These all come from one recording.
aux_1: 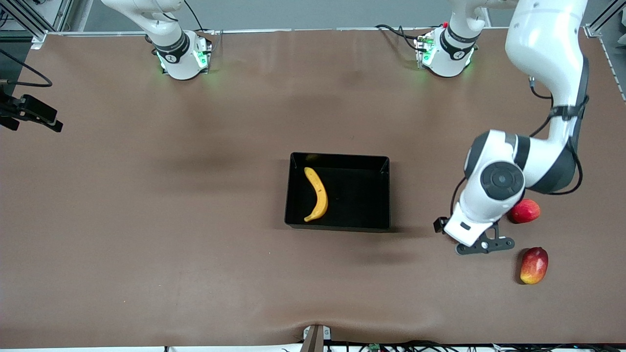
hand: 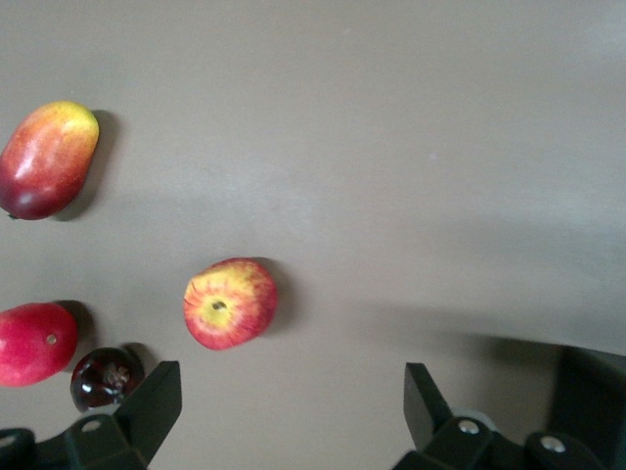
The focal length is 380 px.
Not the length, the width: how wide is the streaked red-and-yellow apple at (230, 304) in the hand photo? 7.6 cm
